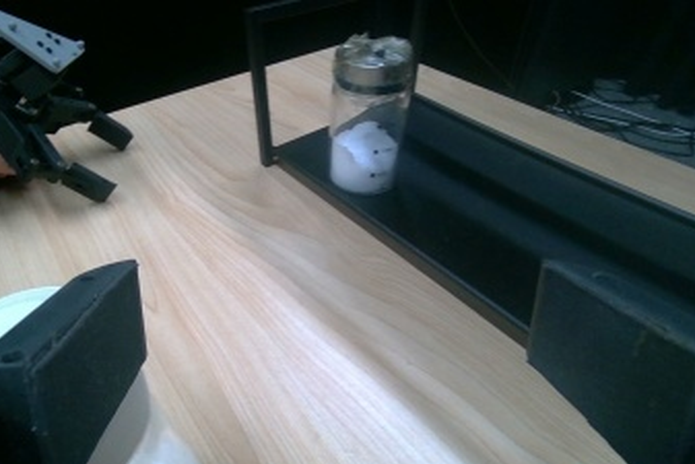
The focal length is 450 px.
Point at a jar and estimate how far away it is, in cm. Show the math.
Pixel: (368, 114)
Opposite edges: (365, 193), (375, 39)
Apparent size = sqrt((375 - 365)^2 + (193 - 39)^2) = 154 px
Actual size ≈ 13.0 cm
Distance from the camera = focal length * actual size / apparent size = 450 * 13.0 / 154 = 38.0 cm
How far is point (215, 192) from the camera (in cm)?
44.9
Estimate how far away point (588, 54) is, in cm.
190.7
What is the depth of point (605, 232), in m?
0.37
